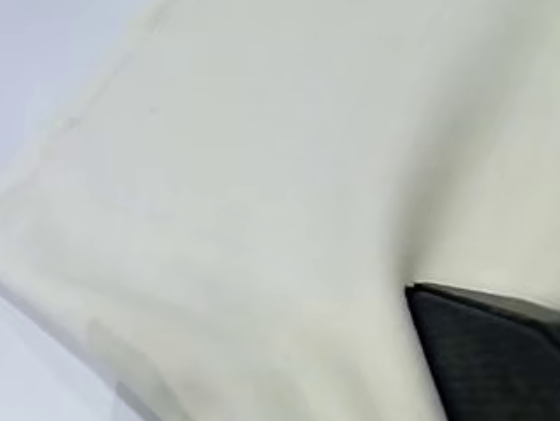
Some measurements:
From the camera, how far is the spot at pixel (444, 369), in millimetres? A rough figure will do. 83 mm.
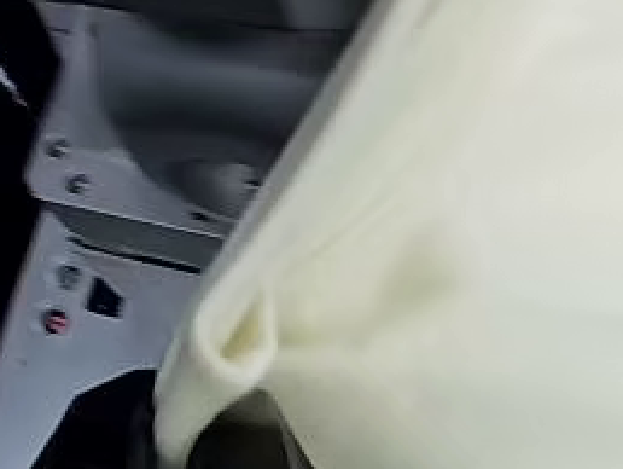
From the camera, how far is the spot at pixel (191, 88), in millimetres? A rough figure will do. 218 mm.
